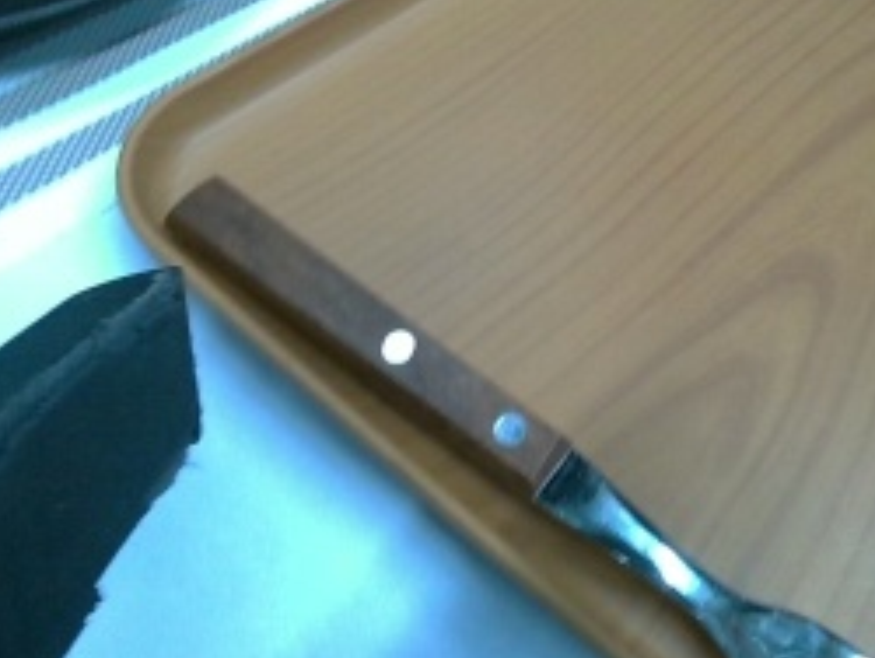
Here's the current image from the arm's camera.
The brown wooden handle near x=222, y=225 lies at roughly 164 mm from the camera.
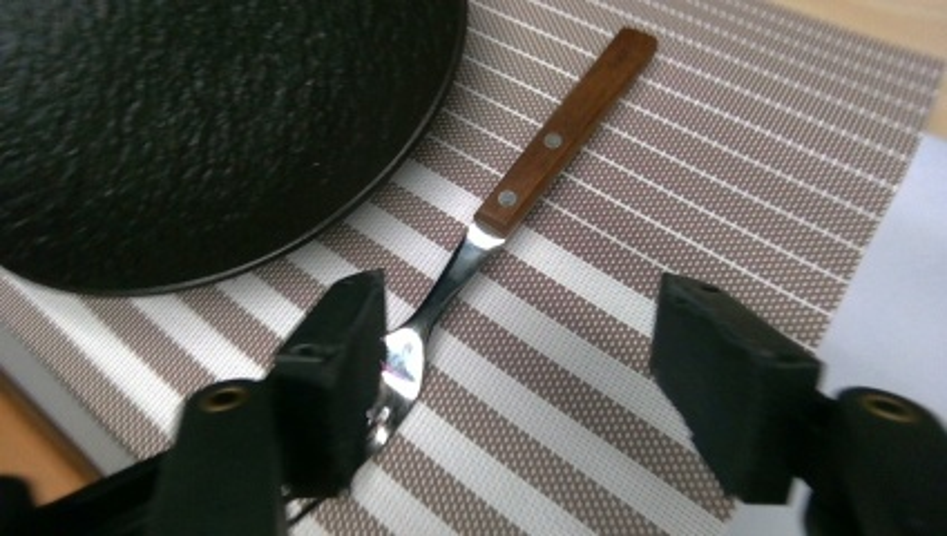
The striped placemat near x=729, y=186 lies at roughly 166 mm from the camera.
